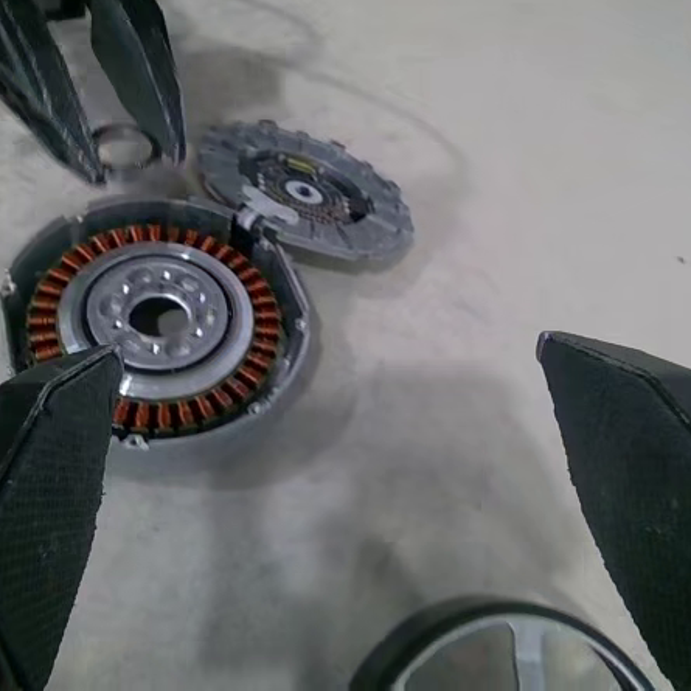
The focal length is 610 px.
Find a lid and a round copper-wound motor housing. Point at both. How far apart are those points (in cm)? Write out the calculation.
Lid: at (314, 194), depth ≈ 24.8 cm
Round copper-wound motor housing: at (204, 376), depth ≈ 17.8 cm
Difference across the image ≈ 7.6 cm
Depth difference = 24.8 - 17.8 = 7.0 cm
Distance = √(difference across the image² + depth difference²) = √(7.6² + 7.0²) = 10.3 cm
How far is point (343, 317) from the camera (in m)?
0.230
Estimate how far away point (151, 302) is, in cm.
19.2
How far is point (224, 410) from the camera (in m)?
0.175
